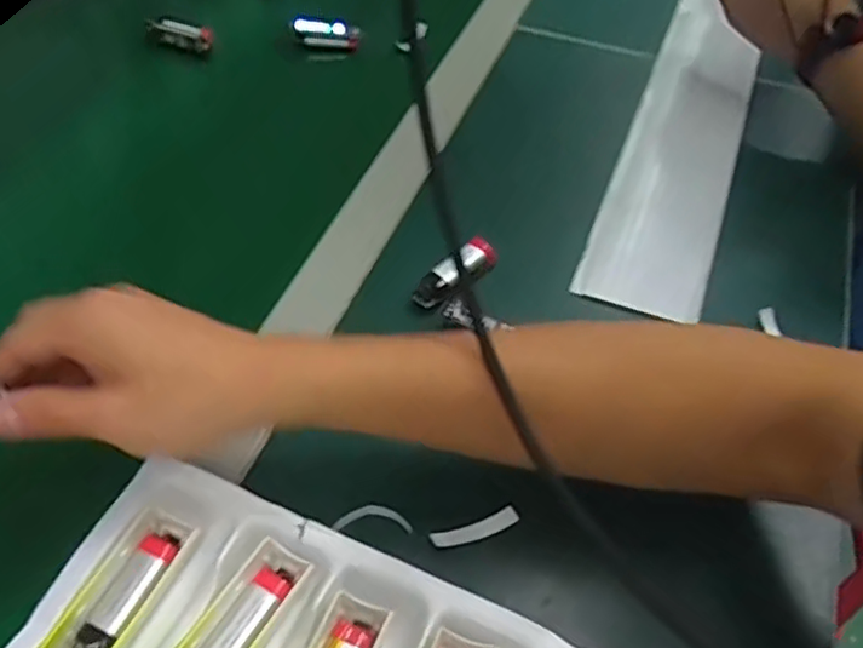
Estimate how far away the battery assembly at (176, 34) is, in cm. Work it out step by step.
Opposite edges: (146, 27), (213, 44)
Real size ≈ 5.9 cm
Apparent size = √((213 − 146)² + (44 − 27)²) = 69 px
Focal length ≈ 730 px
Depth = focal length × real size ÷ apparent size = 730 × 5.9 ÷ 69 = 62.4 cm
